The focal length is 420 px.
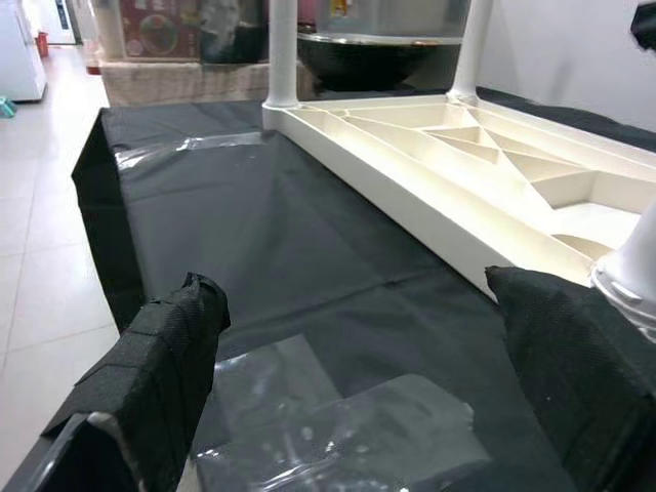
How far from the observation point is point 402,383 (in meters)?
0.228

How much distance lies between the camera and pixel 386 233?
0.366 m

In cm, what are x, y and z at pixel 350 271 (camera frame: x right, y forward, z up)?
(1.0, 31.3, -1.7)

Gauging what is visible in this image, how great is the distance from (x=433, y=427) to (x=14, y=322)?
1376mm

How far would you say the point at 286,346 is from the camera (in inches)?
9.71

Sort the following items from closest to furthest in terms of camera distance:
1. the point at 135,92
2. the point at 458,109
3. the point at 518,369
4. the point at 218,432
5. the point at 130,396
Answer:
the point at 130,396 → the point at 518,369 → the point at 218,432 → the point at 458,109 → the point at 135,92

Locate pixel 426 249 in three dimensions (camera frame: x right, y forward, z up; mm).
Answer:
(75, 348, -1)

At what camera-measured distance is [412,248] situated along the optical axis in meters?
0.348

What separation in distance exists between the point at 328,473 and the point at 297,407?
0.037m

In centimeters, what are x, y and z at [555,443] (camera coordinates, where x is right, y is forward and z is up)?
(4.1, 7.9, -3.7)

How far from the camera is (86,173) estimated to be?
700 millimetres

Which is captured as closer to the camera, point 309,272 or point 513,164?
point 309,272

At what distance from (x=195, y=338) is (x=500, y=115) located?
0.669 meters

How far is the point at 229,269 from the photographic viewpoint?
1.006 feet

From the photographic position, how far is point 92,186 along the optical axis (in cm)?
71.3

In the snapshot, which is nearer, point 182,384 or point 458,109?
point 182,384

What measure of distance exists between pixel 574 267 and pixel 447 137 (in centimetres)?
26.8

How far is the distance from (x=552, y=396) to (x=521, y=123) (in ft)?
1.995

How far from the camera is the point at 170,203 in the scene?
388mm

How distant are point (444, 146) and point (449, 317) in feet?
0.894

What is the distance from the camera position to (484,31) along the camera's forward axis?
0.684m

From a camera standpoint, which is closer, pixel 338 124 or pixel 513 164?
pixel 513 164

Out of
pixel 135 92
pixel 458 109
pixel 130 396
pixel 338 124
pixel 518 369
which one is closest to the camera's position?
pixel 130 396
